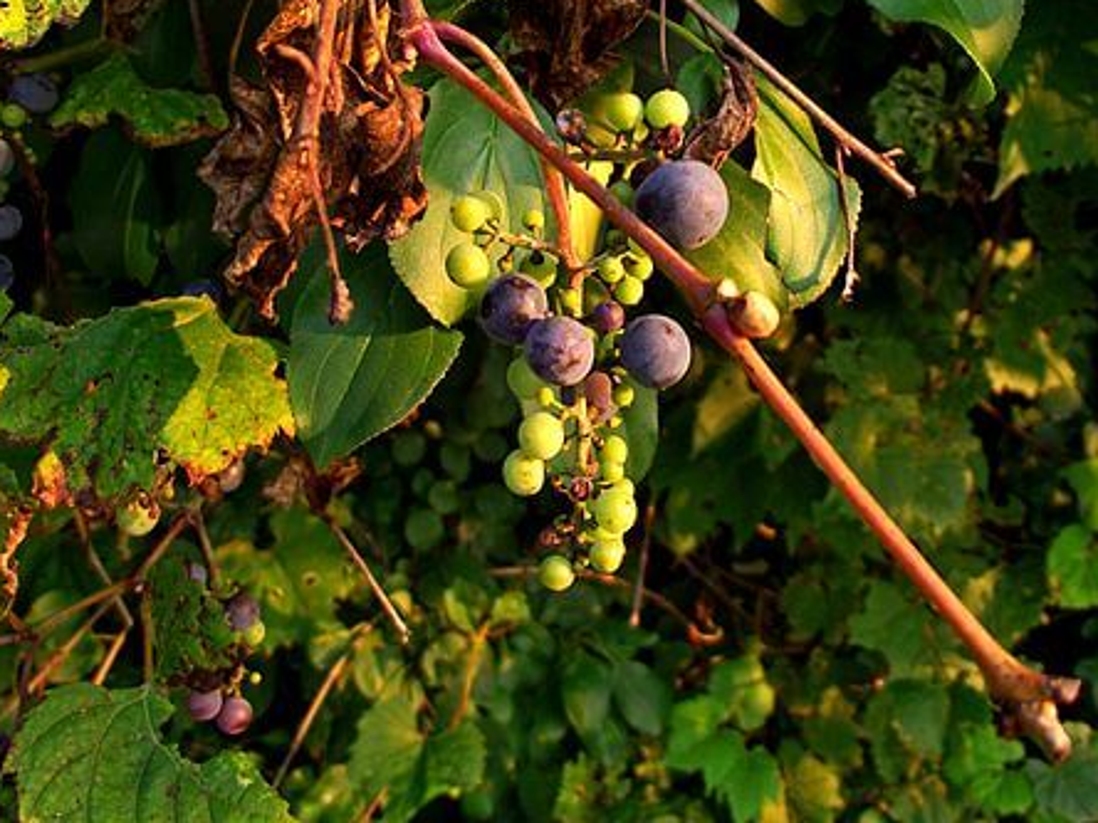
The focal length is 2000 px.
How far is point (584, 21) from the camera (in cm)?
37.6
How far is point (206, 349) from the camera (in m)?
0.385
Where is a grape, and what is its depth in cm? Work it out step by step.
Pixel: (683, 203)
Edge pixels: (641, 184), (725, 218)
Span in pixels = sqrt((725 - 641)^2 + (218 - 184)^2) = 91 px
True span ≈ 1.4 cm
Distance = focal length * true span / span in pixels = 2000 * 1.4 / 91 = 30.8 cm
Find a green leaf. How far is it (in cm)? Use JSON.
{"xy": [102, 386], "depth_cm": 38.2}
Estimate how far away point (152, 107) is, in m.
0.420
